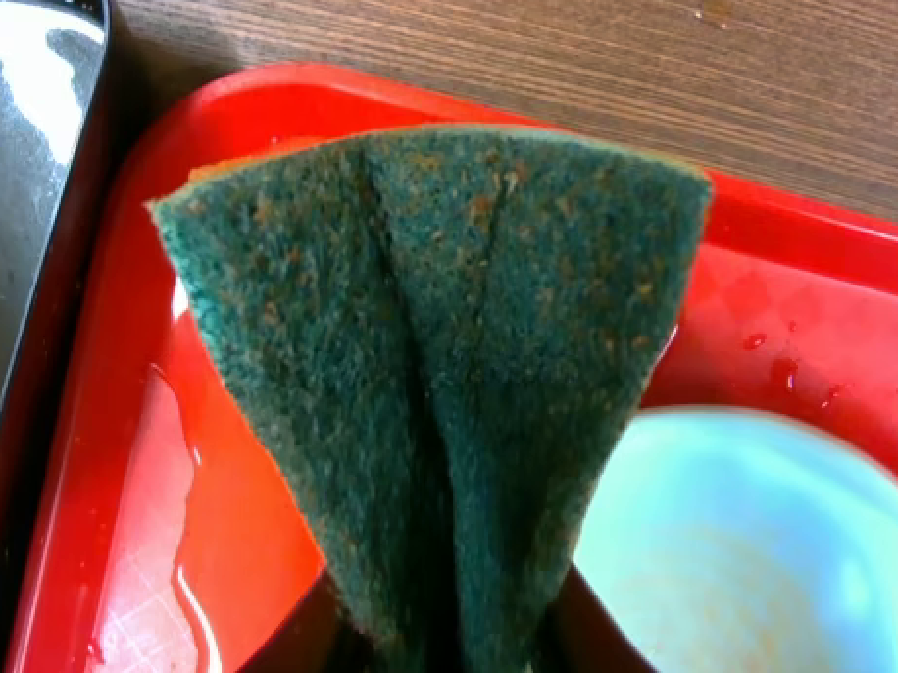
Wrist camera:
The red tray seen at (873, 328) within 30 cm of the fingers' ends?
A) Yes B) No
A
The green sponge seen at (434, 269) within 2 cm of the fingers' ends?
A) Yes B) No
B
